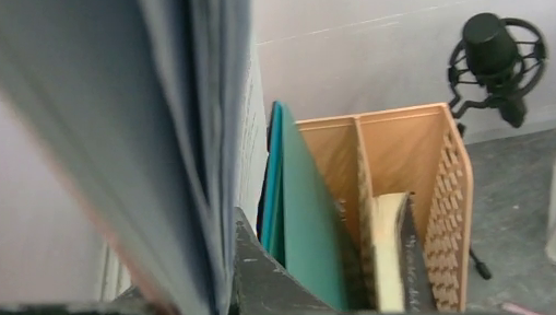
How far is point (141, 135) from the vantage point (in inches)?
2.46

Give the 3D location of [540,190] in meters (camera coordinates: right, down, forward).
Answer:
(0.364, 0.047, 0.701)

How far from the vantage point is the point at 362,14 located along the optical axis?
61.4cm

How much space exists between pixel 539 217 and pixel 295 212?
17.28 inches

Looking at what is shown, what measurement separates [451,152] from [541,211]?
0.313 meters

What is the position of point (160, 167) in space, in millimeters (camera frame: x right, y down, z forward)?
(-17, 1, 66)

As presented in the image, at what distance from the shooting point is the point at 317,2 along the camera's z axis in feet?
1.948

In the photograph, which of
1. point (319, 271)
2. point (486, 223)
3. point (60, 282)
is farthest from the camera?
point (486, 223)

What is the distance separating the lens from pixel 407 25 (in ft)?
2.081

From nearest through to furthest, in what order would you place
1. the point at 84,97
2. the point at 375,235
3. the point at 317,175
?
the point at 84,97 < the point at 375,235 < the point at 317,175

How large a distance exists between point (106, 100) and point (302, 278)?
1.064ft

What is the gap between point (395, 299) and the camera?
1.346 ft

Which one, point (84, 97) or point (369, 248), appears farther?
point (369, 248)

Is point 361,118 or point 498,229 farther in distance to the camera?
point 498,229

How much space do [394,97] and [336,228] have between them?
284 mm

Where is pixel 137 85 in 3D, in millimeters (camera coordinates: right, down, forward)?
(-19, -9, 61)

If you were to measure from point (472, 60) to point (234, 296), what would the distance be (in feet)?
1.594

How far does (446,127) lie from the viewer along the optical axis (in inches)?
18.00

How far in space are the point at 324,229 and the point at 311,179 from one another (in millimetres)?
50

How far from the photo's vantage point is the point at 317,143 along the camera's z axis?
0.491 meters

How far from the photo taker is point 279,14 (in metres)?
0.599

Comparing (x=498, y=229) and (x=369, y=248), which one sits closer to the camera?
(x=369, y=248)

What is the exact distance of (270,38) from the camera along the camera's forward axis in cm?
62.5
